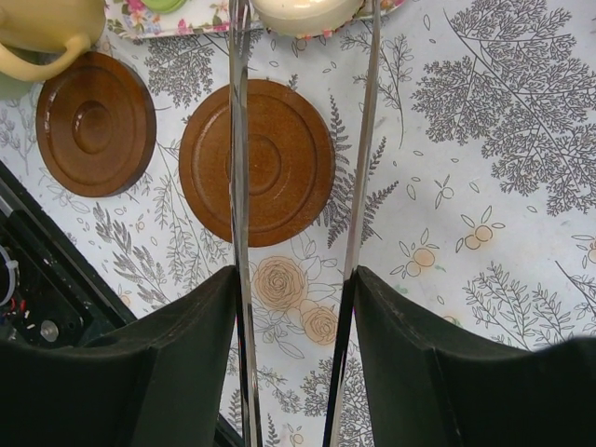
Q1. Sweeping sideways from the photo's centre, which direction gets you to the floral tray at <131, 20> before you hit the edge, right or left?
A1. left

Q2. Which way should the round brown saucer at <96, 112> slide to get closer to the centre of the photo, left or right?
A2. right

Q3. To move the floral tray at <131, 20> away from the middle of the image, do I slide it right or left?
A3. left

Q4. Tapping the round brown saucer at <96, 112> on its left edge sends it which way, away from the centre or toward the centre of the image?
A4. toward the centre

